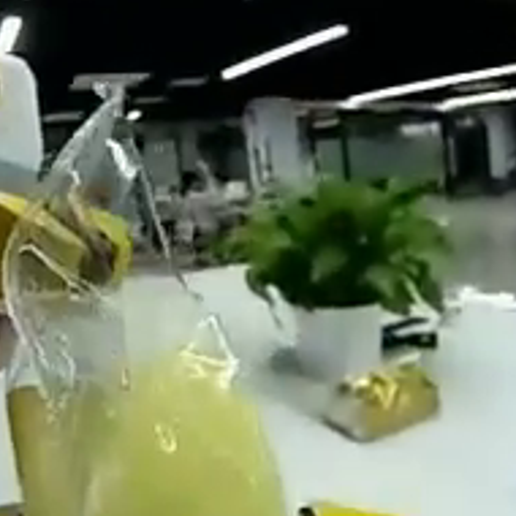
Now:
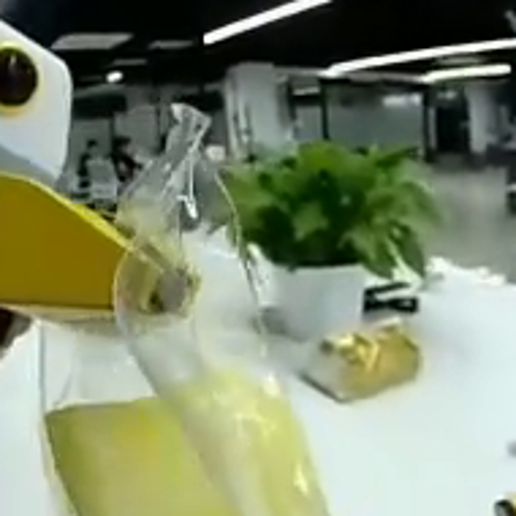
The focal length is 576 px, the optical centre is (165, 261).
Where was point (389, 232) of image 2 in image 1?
[406, 268]
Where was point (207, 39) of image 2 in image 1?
[225, 75]
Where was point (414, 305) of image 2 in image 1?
[432, 340]
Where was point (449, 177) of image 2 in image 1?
[470, 206]
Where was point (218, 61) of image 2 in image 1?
[237, 96]
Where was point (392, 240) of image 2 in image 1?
[409, 276]
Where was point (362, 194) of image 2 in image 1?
[379, 231]
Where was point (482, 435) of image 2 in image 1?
[499, 471]
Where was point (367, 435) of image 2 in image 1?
[384, 475]
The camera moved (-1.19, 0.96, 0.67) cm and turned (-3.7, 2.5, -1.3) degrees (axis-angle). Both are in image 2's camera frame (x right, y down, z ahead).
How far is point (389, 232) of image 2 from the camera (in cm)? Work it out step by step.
Same point in image 1: (406, 268)
Lens distortion: too large to triangulate
Estimated depth: about 82.7 cm
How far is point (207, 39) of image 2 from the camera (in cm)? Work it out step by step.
Same point in image 1: (225, 75)
Lens distortion: too large to triangulate
Estimated depth: about 527.3 cm
